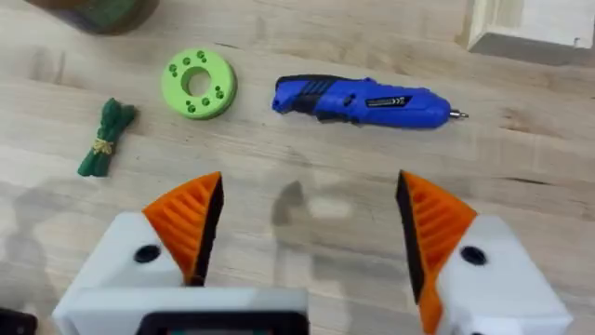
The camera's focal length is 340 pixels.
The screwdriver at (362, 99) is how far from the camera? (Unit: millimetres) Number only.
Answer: 381
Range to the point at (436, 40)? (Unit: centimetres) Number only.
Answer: 43
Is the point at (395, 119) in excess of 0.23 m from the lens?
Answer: Yep.
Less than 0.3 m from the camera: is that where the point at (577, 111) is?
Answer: Nope.
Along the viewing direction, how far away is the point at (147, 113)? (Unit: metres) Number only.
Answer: 0.44
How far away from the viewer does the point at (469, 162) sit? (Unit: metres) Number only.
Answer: 0.41
